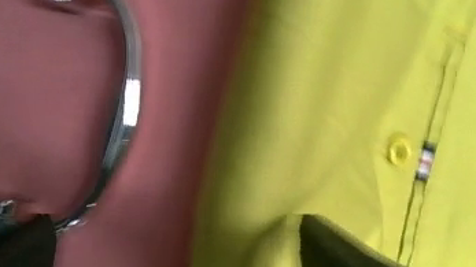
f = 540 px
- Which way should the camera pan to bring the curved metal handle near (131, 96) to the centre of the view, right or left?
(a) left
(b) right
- (a)
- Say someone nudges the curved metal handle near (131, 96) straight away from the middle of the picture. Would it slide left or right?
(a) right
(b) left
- (b)
